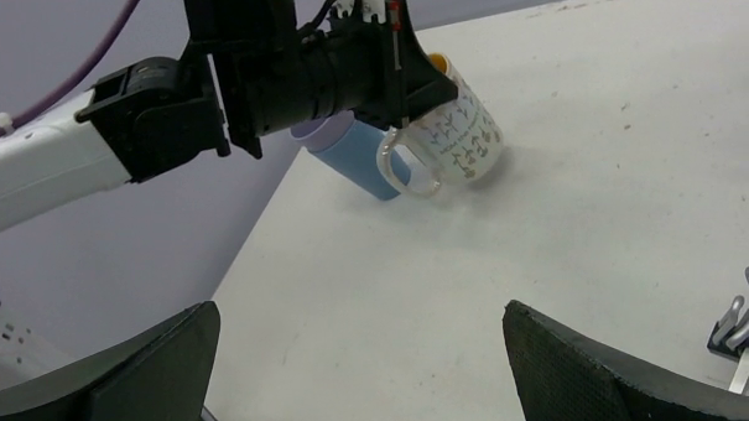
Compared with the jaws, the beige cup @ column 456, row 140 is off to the right.
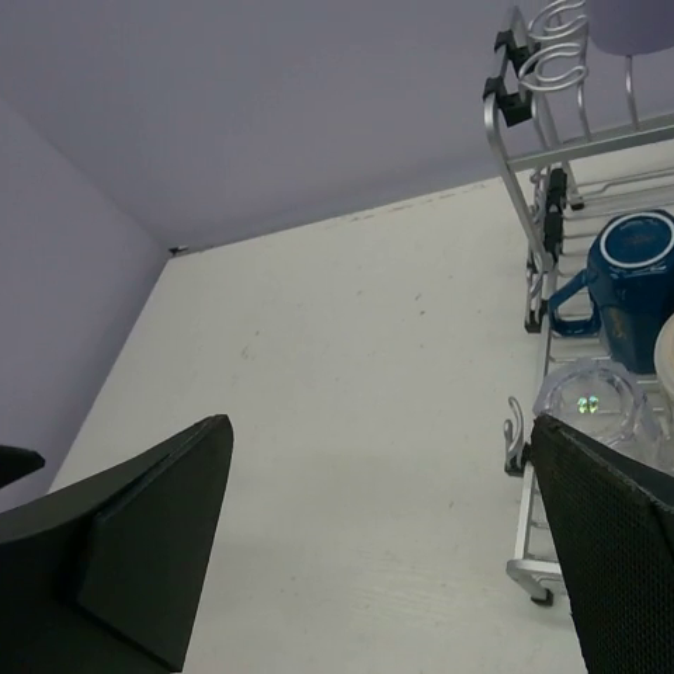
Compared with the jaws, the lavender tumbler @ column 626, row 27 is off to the right.
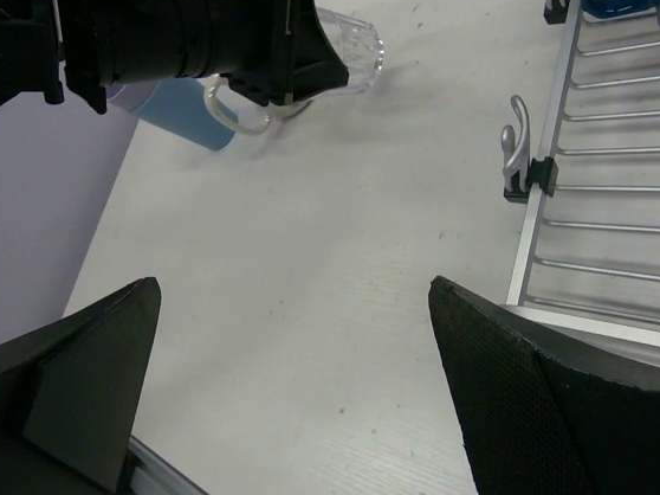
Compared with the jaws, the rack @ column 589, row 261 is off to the right.
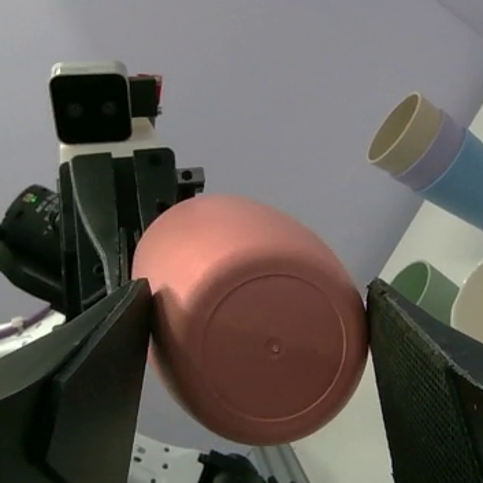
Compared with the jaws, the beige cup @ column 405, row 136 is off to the right.
